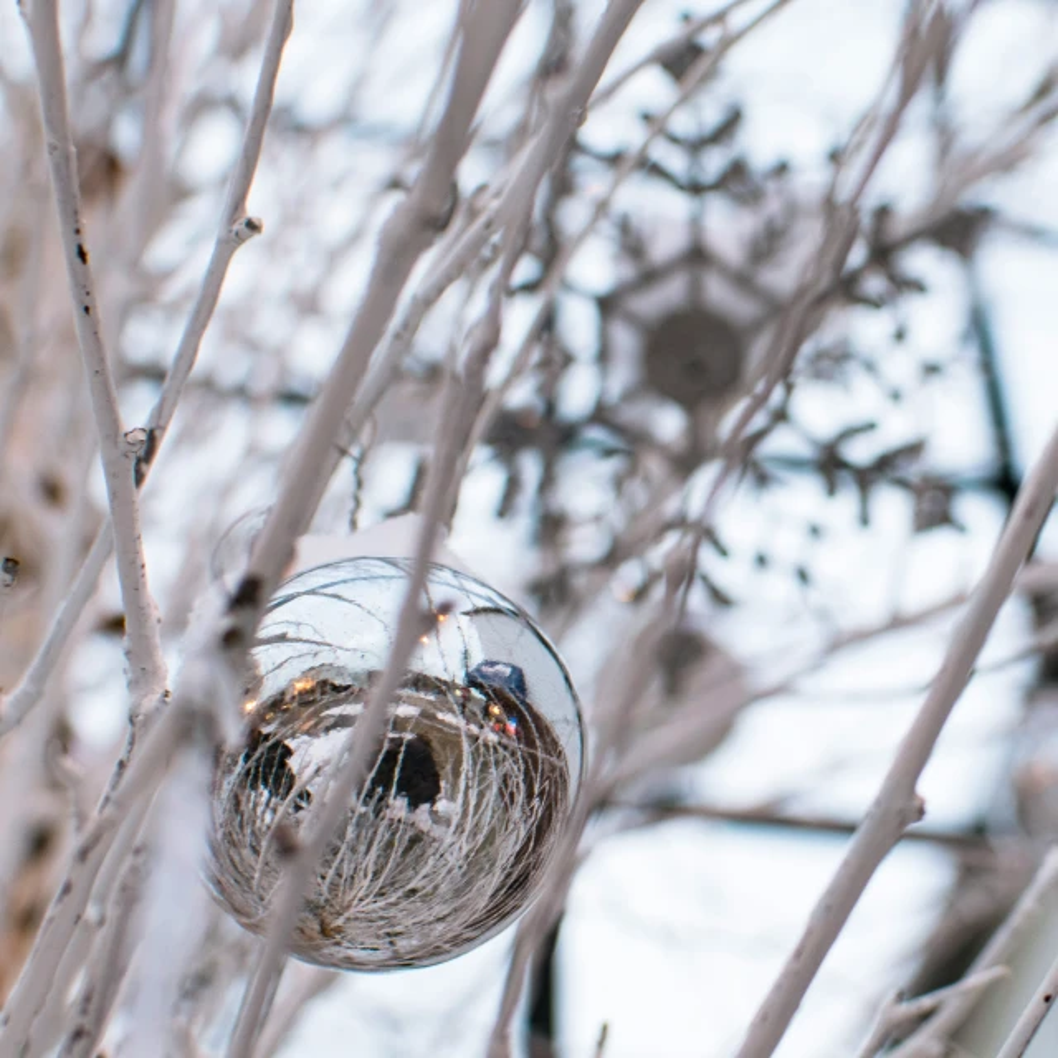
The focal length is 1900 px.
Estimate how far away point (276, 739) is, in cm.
36.4
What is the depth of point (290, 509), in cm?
30.3
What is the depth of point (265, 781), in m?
0.36
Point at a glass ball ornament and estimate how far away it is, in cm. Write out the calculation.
Pixel: (424, 776)
Edges: (351, 967), (447, 567)
Size in the image = sqrt((447 - 351)^2 + (967 - 567)^2) = 411 px
Physical size ≈ 8.0 cm
Depth = focal length * physical size / size in the image = 1900 * 8.0 / 411 = 37.0 cm
